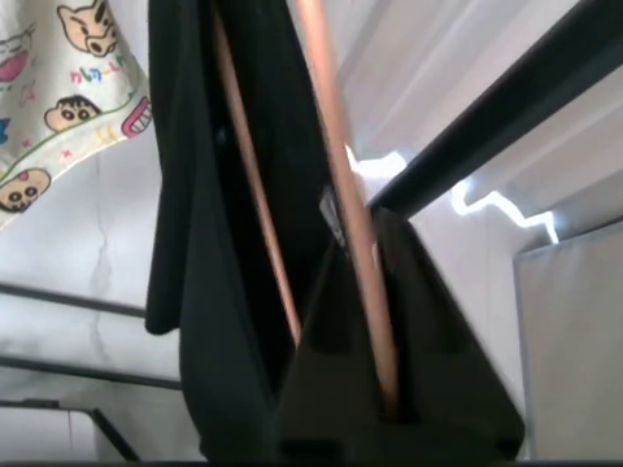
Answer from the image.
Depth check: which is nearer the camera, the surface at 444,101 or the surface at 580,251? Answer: the surface at 444,101
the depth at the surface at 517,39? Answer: around 0.806m
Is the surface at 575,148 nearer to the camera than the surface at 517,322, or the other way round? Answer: the surface at 575,148
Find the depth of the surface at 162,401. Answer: around 0.972m
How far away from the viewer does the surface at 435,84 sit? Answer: around 0.963m
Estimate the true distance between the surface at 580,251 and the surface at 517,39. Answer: around 0.715m
